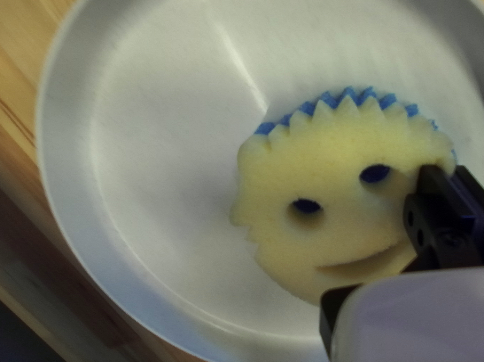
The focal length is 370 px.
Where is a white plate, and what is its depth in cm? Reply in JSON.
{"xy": [173, 71], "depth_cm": 18.2}
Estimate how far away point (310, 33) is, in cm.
16.7
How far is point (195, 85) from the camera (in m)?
0.184
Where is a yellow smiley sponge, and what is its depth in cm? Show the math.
Pixel: (329, 164)
Edge pixels: (248, 239), (449, 140)
Apparent size = √((449 - 248)² + (239 - 140)²) = 224 px
Actual size ≈ 9.7 cm
Depth = focal length · actual size / apparent size = 370 · 9.7 / 224 = 16.0 cm
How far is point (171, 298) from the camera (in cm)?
25.4
